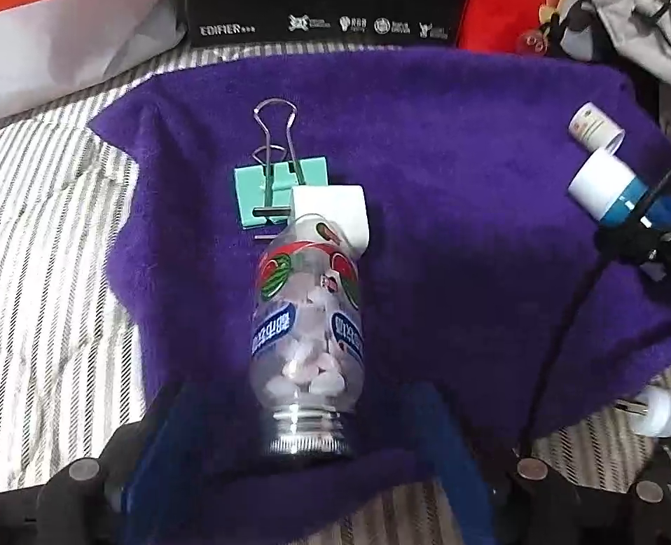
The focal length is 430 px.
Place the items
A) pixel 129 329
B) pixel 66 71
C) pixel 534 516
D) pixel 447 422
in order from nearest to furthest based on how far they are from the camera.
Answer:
1. pixel 534 516
2. pixel 447 422
3. pixel 129 329
4. pixel 66 71

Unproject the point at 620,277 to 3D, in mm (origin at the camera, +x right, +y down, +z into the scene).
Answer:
(156, 2, 197)

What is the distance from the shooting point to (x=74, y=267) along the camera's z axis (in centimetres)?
17.6

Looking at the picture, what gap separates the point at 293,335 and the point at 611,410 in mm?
151

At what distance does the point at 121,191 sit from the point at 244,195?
0.249 feet

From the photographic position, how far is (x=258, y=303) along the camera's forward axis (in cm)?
14.4

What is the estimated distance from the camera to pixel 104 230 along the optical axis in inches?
7.44

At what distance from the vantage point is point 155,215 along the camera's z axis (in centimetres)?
15.1

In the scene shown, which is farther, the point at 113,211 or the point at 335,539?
the point at 113,211

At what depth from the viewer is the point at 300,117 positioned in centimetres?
22.5

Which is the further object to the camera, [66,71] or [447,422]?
[66,71]

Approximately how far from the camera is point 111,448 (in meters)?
0.075

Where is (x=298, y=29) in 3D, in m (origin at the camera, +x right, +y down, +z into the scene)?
(-0.025, -0.179, 0.280)

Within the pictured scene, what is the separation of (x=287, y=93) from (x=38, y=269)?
0.159 m

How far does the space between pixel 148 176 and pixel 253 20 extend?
0.587ft

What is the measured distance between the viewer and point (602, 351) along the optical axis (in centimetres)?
17.1

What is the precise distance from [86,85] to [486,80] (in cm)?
26.3

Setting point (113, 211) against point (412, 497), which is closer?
point (412, 497)

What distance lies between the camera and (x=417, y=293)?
0.178 m

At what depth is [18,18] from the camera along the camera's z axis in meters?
0.159

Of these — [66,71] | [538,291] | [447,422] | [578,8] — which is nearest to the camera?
[447,422]

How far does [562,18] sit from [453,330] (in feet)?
0.904

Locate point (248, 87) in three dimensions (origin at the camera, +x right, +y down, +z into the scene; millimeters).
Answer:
(-45, -98, 211)
